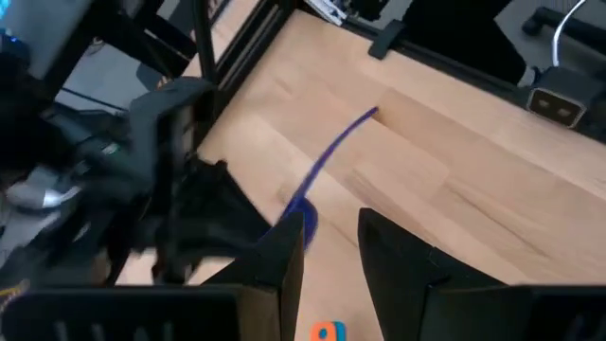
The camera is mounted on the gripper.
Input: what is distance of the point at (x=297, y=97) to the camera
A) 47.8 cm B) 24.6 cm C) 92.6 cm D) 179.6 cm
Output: A
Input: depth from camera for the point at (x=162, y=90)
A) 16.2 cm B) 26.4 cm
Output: A
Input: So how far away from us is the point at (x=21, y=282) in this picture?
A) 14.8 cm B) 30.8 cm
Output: A
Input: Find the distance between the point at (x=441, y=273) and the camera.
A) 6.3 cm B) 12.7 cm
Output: A
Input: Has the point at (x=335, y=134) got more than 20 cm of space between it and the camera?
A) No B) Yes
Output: B
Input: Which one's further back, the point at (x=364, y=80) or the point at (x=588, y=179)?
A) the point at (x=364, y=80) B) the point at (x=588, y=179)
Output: A
